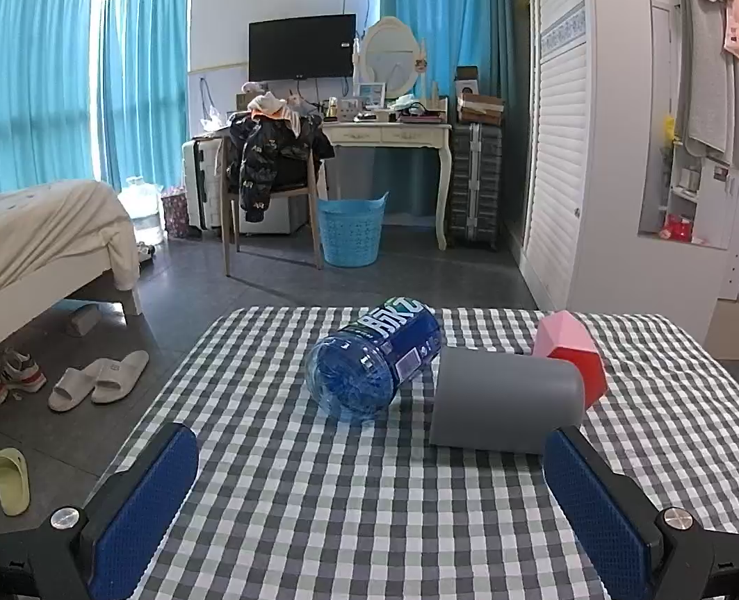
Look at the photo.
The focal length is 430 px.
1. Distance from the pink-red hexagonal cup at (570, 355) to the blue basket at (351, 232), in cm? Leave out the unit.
182.0
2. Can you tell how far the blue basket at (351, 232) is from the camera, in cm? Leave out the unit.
206.8
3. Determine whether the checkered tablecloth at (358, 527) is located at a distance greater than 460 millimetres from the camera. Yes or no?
no
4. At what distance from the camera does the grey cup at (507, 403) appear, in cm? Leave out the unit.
25.9
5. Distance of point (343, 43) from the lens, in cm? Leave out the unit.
235.7
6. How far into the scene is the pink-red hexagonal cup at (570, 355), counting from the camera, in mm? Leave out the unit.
303
